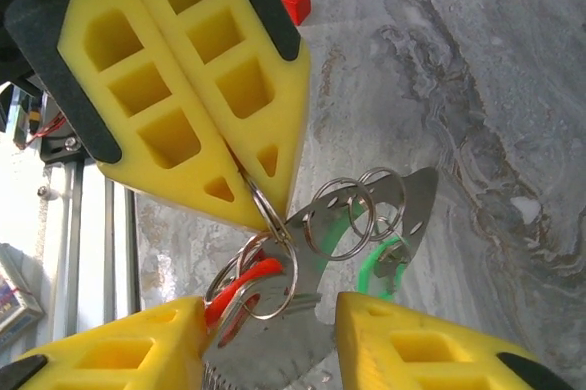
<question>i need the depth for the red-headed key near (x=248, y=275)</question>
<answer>approximately 9.3 centimetres</answer>
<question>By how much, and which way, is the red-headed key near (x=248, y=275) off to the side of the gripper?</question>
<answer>0.6 centimetres to the left</answer>
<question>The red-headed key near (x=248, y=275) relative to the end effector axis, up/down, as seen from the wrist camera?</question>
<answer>0.8 centimetres up</answer>
